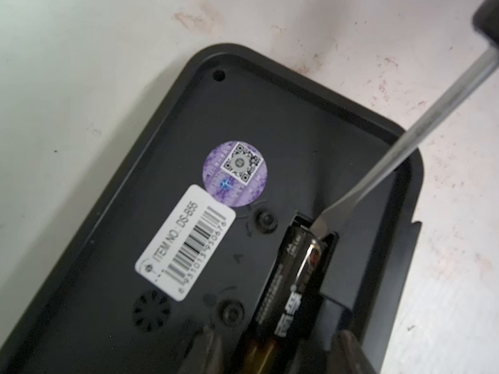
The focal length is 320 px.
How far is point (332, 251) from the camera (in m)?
0.111
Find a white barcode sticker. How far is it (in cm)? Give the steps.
Location: (171, 263)
Edge pixels: (162, 225), (209, 258)
Size in the image = sqrt((209 - 162)^2 + (258 - 225)^2) = 57 px
Physical size ≈ 1.9 cm
Depth = focal length * physical size / size in the image = 320 * 1.9 / 57 = 10.7 cm
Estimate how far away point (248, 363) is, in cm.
9.9
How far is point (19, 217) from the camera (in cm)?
13.7
